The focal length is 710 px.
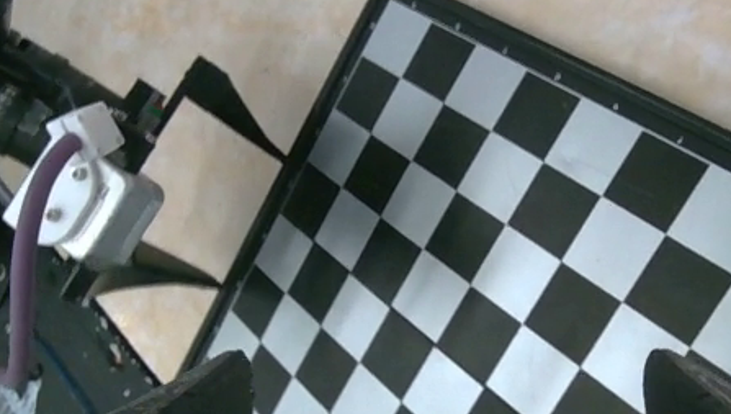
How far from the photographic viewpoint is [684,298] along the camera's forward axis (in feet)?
0.988

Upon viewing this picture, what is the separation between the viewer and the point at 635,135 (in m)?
0.331

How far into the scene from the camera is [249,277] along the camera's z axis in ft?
1.592

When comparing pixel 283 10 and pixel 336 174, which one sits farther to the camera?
pixel 283 10

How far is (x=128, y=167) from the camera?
0.323 m

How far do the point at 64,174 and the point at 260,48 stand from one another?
23.9 centimetres

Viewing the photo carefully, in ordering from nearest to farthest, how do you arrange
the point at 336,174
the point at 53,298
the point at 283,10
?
1. the point at 336,174
2. the point at 283,10
3. the point at 53,298

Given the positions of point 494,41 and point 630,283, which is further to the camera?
point 494,41

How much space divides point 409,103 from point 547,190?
10.8cm

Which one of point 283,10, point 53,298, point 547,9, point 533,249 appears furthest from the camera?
point 53,298

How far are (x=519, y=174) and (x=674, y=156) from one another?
0.268 feet

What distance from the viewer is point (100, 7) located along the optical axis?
0.667 m

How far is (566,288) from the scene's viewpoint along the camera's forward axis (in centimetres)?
33.9

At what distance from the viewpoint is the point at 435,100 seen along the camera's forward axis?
0.412m

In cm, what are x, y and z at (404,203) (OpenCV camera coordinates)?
(2.4, -0.1, 41.3)

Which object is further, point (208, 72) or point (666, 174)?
point (208, 72)

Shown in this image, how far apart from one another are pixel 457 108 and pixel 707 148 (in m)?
0.143

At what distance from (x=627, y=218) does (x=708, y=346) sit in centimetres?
7.1

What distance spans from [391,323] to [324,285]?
0.057m

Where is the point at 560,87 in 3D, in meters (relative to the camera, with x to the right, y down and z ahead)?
(0.101, -0.062, 0.361)

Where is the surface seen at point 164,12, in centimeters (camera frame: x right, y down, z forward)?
(-15.7, -15.3, 60.5)

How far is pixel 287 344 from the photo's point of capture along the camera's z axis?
45.2cm

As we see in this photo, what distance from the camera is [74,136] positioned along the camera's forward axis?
0.302 meters
